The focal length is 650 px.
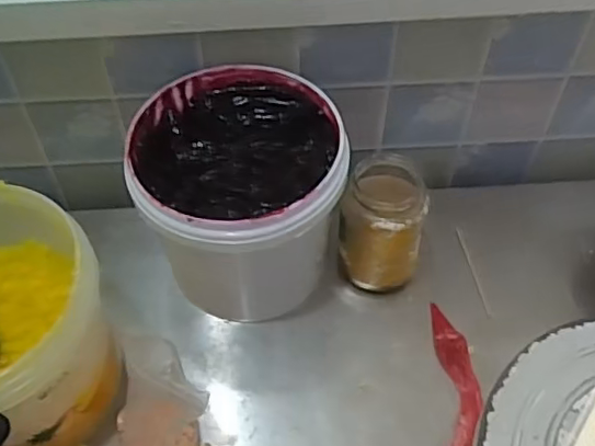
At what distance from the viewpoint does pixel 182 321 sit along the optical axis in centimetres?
70.4

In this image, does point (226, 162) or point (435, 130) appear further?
point (435, 130)

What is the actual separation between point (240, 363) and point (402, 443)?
18.5 cm

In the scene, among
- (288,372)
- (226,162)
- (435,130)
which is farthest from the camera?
(435,130)

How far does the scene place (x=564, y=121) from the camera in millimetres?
775

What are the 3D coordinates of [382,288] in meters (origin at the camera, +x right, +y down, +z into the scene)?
(0.093, 0.072, 0.709)

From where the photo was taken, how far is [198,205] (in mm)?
584

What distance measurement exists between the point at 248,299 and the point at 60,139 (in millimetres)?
282

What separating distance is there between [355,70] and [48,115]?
1.110ft

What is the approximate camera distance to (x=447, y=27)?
2.161ft

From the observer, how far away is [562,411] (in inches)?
19.96

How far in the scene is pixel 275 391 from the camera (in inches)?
26.18

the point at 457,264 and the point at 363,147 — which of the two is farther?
the point at 363,147

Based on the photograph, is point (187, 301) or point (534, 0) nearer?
point (534, 0)

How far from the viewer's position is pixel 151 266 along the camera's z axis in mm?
717

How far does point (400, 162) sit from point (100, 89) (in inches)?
12.70

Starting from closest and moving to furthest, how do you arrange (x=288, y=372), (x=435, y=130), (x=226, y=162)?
1. (x=226, y=162)
2. (x=288, y=372)
3. (x=435, y=130)

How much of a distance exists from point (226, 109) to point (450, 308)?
319 millimetres

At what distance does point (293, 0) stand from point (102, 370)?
1.279 feet

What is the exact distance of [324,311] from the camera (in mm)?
725

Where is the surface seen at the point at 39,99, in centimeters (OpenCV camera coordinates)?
(-27.6, -13.3, 69.1)

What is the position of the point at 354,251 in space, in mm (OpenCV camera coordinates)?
(58, 29, 666)

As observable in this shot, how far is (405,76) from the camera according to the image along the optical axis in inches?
27.51
